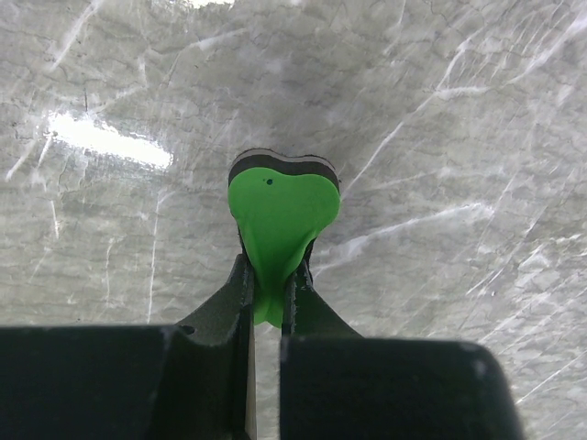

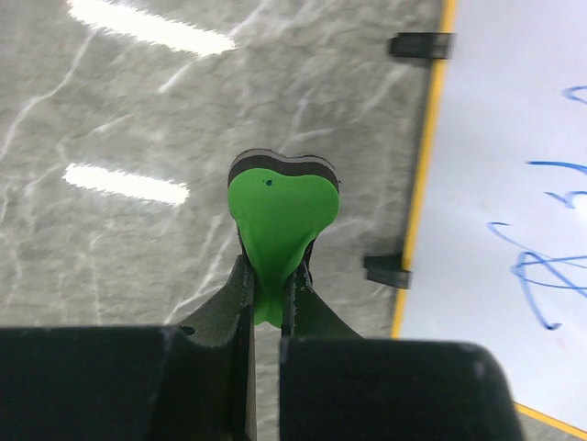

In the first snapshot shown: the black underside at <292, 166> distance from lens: 117 millimetres.
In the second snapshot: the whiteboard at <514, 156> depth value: 202 millimetres.
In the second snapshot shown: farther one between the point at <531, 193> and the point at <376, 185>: The point at <376, 185>.
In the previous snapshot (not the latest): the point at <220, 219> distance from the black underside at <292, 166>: 85 millimetres.
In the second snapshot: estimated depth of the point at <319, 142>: 236 millimetres.
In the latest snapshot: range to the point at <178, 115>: 217 millimetres.
